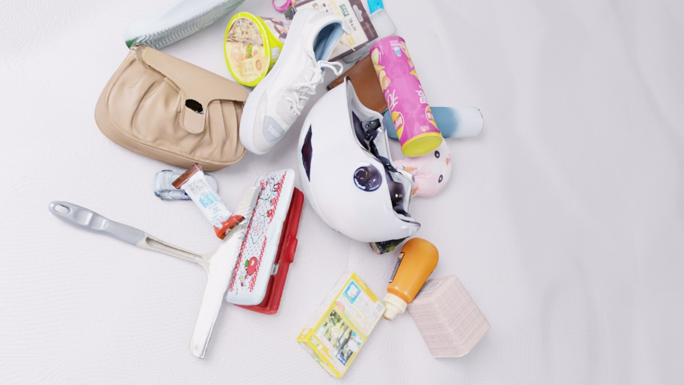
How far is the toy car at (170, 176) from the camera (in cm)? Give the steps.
Edges: (152, 184), (218, 184)
Physical size across the view ≈ 9.2 cm
Size in pixels = 218 − 152 = 66 px
Focal length ≈ 560 px
Depth = focal length × physical size / size in pixels = 560 × 9.2 / 66 = 78.1 cm
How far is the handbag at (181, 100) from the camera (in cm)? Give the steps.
Edges: (100, 93), (245, 152)
Physical size across the view ≈ 21.7 cm
Size in pixels = √((245 − 100)² + (152 − 93)²) = 157 px
Depth = focal length × physical size / size in pixels = 560 × 21.7 / 157 = 77.4 cm
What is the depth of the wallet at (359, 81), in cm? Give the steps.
Edges: (348, 69), (382, 112)
Physical size across the view ≈ 10.1 cm
Size in pixels = √((382 − 348)² + (112 − 69)²) = 55 px
Depth = focal length × physical size / size in pixels = 560 × 10.1 / 55 = 102.8 cm
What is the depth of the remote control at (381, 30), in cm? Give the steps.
Edges: (341, 60), (393, 22)
Physical size across the view ≈ 12.1 cm
Size in pixels = √((393 − 341)² + (60 − 22)²) = 64 px
Depth = focal length × physical size / size in pixels = 560 × 12.1 / 64 = 105.9 cm
